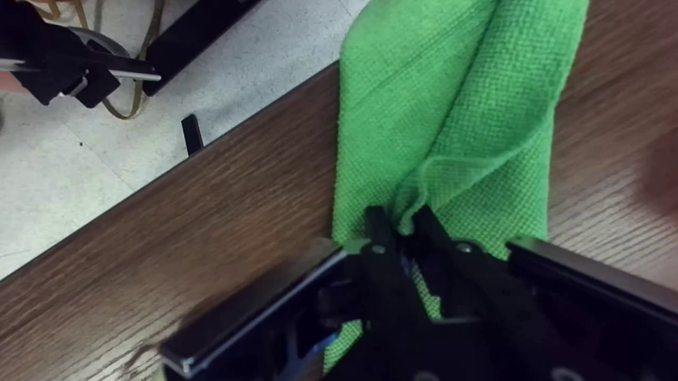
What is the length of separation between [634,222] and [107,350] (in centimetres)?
27.1

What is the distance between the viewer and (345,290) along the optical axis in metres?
0.12

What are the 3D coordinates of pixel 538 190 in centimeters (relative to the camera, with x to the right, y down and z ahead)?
(8.3, -0.1, 16.3)

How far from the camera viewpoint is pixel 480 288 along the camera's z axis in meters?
0.10

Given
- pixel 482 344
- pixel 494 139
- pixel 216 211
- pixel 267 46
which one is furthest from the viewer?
pixel 267 46

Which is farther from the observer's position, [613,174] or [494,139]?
[613,174]

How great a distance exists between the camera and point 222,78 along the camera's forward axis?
0.82 m

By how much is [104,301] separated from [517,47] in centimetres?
21.5

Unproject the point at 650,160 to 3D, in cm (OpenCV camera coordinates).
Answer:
(14.9, -1.5, 18.7)

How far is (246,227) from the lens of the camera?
0.598 ft

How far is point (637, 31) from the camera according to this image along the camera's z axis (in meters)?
0.17

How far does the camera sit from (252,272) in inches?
7.40

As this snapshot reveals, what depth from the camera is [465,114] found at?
0.16 metres

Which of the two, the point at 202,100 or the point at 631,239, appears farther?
the point at 202,100

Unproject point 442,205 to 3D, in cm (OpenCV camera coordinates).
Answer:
(4.4, 0.6, 16.8)

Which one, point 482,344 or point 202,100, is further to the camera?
point 202,100

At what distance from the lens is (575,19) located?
148 mm

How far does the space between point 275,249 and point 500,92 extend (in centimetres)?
12.0

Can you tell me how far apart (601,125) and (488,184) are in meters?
0.07

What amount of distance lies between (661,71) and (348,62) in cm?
14.2

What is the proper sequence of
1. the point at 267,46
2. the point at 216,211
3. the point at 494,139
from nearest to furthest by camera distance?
1. the point at 494,139
2. the point at 216,211
3. the point at 267,46

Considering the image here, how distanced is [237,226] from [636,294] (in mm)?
149

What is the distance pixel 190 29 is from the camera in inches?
30.24
